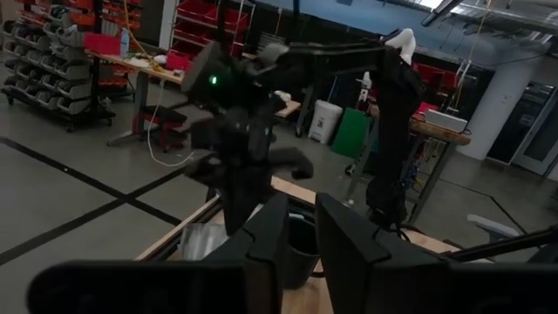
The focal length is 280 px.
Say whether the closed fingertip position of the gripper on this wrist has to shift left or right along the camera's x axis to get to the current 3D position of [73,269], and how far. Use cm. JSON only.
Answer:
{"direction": "left", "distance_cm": 3.6}

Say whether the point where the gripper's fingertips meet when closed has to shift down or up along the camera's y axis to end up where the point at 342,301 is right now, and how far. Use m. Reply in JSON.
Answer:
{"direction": "down", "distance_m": 0.020}

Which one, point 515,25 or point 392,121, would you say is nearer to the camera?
point 392,121

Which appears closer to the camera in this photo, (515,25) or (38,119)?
(38,119)

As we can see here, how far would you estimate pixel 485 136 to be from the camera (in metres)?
5.15

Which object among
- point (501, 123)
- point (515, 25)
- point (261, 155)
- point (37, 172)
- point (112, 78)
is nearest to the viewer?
point (261, 155)

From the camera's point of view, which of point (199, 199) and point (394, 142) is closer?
point (394, 142)

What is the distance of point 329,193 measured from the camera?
119.88 inches

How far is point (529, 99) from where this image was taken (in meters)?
4.87

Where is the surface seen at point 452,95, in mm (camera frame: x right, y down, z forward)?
(2088, -783, 3414)

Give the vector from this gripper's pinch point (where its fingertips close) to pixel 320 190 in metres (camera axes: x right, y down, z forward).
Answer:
(0.414, 0.311, 2.921)

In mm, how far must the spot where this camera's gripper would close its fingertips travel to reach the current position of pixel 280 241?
39

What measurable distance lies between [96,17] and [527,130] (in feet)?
21.87

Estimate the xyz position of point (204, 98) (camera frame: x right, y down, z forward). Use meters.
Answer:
(-0.096, -0.078, 0.355)

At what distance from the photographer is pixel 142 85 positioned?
2.77 m

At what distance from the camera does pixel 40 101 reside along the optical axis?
2.66 metres

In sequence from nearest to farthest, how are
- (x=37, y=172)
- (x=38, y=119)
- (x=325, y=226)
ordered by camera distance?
(x=325, y=226) → (x=37, y=172) → (x=38, y=119)

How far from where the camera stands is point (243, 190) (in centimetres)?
34.2

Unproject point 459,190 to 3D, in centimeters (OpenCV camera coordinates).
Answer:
(259.3, 44.9, 407.6)

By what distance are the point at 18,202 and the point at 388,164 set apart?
2.14 m

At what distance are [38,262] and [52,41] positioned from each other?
6.910 feet

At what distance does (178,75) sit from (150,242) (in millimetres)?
1424

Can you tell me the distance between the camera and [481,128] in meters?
5.14

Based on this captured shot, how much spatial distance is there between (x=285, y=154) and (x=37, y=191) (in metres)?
2.21

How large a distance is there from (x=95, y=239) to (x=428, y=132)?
2.36 metres

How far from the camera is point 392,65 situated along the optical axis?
1.552 feet

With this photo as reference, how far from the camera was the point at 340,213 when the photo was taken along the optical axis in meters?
0.09
